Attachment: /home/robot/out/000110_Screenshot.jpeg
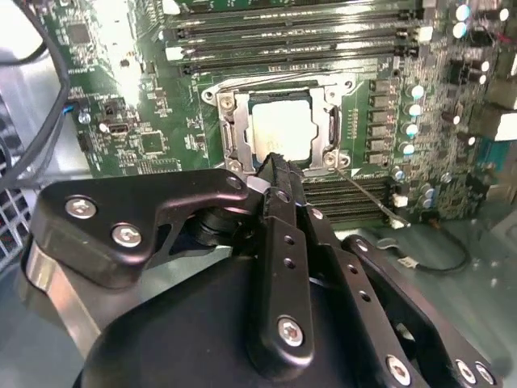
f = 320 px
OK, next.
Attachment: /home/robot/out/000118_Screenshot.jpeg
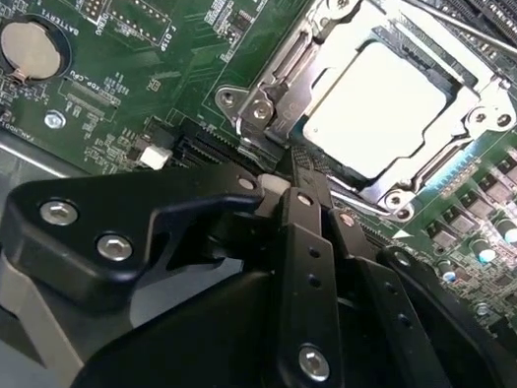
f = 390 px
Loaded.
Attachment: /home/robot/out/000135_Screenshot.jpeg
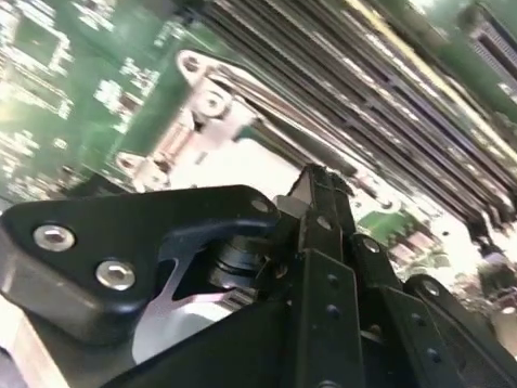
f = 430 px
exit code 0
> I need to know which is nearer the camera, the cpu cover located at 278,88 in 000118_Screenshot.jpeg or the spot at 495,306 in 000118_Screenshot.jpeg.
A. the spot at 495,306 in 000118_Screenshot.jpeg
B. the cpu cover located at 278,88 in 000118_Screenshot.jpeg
B.
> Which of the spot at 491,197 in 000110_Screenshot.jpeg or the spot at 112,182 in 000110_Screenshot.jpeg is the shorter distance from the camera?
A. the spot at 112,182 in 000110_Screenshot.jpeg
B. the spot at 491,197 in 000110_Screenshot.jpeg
A.
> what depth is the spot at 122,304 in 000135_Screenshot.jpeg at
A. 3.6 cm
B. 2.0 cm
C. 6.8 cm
C.
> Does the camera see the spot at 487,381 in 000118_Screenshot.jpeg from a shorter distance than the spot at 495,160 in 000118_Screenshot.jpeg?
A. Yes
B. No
A.
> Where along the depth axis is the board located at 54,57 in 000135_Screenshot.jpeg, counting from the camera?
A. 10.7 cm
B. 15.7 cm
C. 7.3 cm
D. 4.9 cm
B.
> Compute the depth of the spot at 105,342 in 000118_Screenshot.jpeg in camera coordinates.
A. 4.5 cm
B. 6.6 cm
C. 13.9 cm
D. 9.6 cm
B.
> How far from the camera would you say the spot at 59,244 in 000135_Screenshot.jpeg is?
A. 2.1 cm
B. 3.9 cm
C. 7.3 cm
C.
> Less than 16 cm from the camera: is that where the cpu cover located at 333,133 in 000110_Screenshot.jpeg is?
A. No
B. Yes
A.
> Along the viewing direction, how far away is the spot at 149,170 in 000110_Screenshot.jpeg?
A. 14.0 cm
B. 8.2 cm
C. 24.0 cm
C.
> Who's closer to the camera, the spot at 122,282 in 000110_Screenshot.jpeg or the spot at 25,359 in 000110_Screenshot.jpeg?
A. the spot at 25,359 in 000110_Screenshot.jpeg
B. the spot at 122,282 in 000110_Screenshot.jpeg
B.
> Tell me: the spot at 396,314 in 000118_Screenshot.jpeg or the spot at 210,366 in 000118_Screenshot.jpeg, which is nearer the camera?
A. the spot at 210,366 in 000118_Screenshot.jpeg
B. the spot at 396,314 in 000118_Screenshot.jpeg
A.
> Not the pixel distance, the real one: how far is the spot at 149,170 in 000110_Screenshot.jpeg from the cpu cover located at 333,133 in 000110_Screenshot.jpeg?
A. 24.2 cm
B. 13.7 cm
B.
